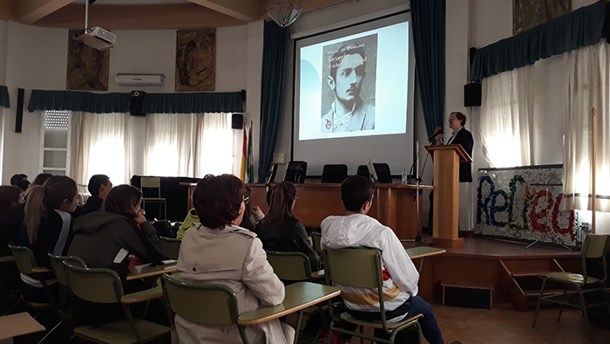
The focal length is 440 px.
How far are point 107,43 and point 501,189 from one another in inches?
269

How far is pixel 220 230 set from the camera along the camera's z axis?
1741 mm

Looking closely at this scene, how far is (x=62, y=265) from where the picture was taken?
2.31 metres

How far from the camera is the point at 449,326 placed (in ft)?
11.6

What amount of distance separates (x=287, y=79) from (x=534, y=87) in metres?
4.95

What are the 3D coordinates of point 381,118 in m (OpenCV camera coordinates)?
(1.36, -0.96, 7.79)

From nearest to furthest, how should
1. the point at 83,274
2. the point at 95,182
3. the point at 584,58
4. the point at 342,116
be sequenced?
the point at 83,274
the point at 95,182
the point at 584,58
the point at 342,116

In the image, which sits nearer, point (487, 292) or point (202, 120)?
point (487, 292)

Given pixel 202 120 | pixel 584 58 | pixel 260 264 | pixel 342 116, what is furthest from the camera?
pixel 202 120

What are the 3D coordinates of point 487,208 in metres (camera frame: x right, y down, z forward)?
(2.66, 0.53, 6.35)

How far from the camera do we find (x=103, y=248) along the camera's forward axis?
95.4 inches

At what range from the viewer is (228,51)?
10039 millimetres

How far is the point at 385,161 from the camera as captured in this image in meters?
7.72

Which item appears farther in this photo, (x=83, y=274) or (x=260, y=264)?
(x=83, y=274)

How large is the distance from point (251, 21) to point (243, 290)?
8.87 m

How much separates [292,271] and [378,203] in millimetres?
3075

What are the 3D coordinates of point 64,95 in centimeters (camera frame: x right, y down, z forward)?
(-560, -177, 1012)

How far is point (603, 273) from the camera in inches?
141

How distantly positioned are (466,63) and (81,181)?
867 centimetres

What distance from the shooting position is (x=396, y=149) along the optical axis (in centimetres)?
760

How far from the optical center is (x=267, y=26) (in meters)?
9.48

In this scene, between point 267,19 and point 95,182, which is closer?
point 95,182

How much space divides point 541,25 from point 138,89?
331 inches
